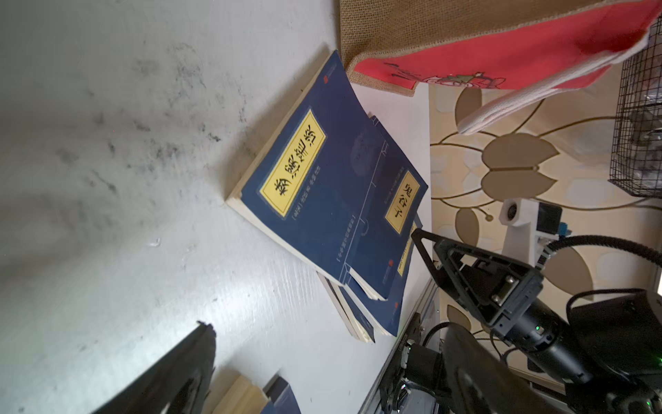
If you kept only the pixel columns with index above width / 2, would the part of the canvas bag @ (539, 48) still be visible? Yes
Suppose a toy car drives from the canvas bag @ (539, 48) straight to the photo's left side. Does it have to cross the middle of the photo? Yes
